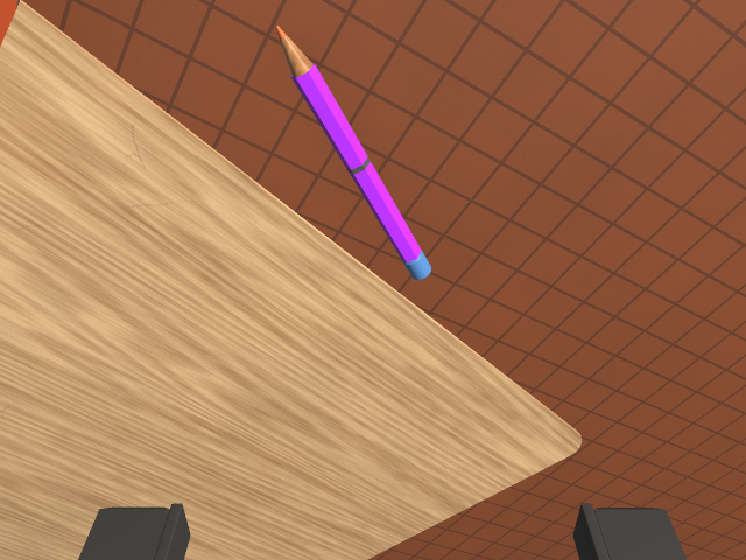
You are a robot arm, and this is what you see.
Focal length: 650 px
To center on point (155, 454), the arm must translate left.
The fingertips would draw even with the pencil at (353, 156) after a forward move of eleven centimetres.
I need to move sideways to line up with point (218, 358), and the move is six centimetres to the left.
Lining my fingers up with point (556, 519) takes a sideways move of ten centimetres to the right.
Point (155, 454) appears at a camera distance of thirty centimetres.
